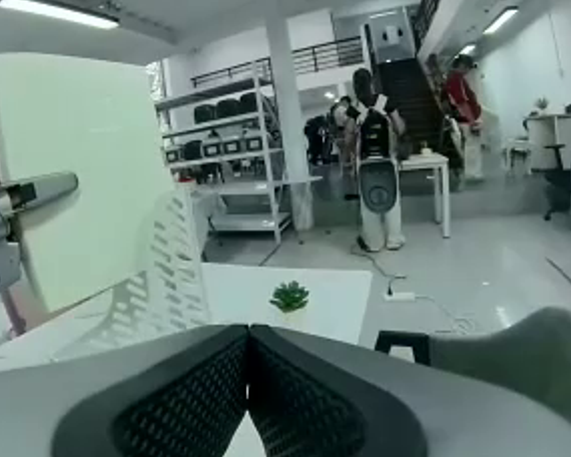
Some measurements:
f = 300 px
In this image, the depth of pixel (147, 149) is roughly 1.4 ft.
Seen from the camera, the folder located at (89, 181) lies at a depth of 1.1 ft.
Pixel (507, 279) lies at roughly 6.5 ft from the camera.
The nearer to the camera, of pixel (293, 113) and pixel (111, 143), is pixel (111, 143).
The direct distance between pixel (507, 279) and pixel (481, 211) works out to 5.2 ft.
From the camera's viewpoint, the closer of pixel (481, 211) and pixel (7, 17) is pixel (7, 17).
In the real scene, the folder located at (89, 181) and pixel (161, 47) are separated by 14.5 ft, point to point.
